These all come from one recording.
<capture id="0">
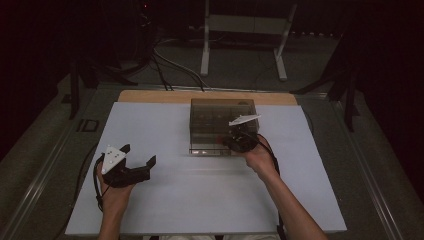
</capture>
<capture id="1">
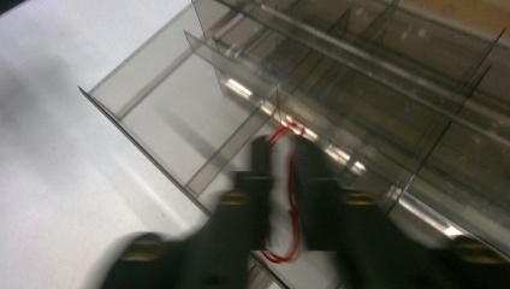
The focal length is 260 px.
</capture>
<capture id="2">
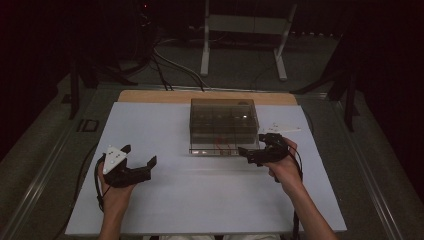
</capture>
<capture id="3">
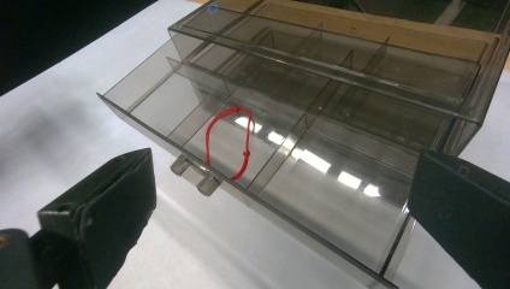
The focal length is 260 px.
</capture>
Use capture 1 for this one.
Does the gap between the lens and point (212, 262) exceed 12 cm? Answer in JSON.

{"answer": false}

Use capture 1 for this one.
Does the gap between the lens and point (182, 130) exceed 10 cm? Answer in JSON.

{"answer": true}

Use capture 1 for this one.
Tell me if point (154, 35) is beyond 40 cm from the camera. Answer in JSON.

{"answer": false}

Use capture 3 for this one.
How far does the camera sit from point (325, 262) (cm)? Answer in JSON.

{"answer_cm": 18.8}

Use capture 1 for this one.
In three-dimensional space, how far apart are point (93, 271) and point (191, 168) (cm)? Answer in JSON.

{"answer_cm": 9.9}

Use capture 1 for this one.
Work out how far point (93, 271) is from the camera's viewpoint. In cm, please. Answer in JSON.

{"answer_cm": 18.3}

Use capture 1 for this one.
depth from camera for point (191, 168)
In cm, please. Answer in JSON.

{"answer_cm": 21.2}

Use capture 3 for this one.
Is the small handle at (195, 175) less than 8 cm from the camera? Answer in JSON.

{"answer": false}

